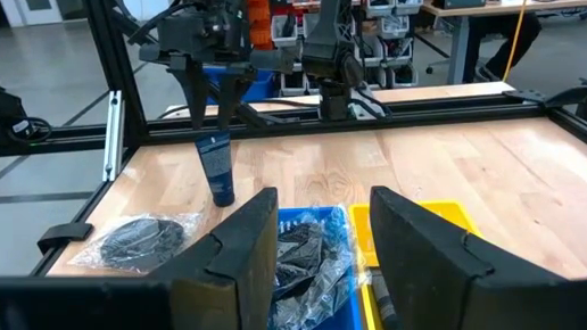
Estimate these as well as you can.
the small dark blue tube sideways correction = left 10 centimeters
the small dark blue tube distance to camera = 45 centimeters
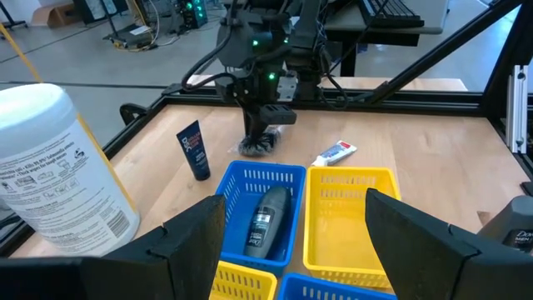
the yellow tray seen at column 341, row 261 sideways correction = right 8 centimeters
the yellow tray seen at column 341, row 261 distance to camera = 33 centimeters
